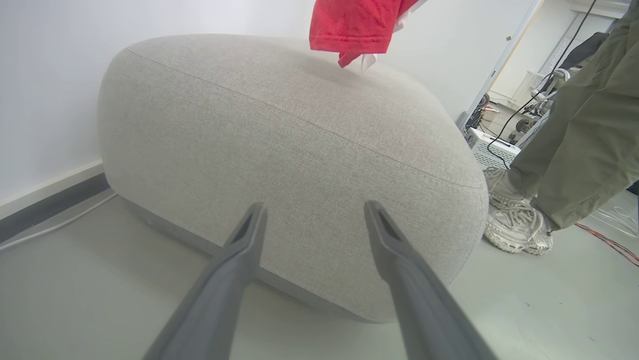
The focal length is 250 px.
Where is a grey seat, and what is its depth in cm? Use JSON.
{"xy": [240, 124], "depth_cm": 27.3}
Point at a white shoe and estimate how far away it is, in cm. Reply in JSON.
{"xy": [515, 221], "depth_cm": 78.7}
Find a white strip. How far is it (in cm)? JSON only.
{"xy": [85, 174], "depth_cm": 47.8}
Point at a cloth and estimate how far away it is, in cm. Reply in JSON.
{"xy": [575, 166], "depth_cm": 64.3}
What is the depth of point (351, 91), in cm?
32.0
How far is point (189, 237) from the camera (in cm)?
38.9
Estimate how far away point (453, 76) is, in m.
1.315
